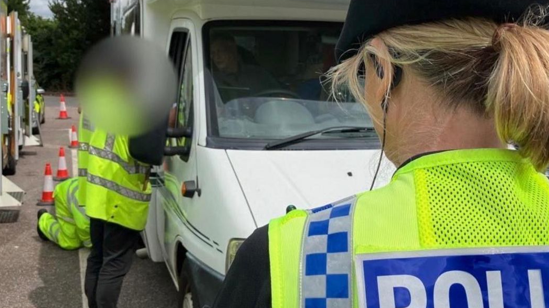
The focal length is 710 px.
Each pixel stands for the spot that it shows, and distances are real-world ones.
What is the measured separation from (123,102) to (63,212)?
330 cm

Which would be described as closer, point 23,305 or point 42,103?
point 23,305

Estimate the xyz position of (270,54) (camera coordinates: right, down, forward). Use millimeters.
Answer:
(-26, -610, 4308)

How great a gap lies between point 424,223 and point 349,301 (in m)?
0.16

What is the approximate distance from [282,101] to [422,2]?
3.11 metres

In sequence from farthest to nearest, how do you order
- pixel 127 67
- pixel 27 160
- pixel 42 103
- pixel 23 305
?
pixel 42 103 > pixel 27 160 > pixel 23 305 > pixel 127 67

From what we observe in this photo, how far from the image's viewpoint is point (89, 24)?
34.1m

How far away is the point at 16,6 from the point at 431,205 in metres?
45.0

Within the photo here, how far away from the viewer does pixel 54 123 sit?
20624 mm

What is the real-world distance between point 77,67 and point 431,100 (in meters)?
4.08

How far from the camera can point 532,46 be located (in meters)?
1.08

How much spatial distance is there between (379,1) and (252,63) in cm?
316

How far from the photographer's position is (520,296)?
40.6 inches

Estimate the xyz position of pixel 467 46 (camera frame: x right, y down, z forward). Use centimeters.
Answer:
(31, -17, 111)

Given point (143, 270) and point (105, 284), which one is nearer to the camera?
point (105, 284)

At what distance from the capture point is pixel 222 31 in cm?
425

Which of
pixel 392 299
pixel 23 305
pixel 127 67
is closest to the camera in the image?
pixel 392 299

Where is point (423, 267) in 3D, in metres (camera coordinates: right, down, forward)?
(0.22, 0.17, 1.03)

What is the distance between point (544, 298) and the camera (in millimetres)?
1039

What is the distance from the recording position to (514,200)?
41.7 inches

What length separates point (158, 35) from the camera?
4977 millimetres

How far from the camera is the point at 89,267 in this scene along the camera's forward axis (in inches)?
181
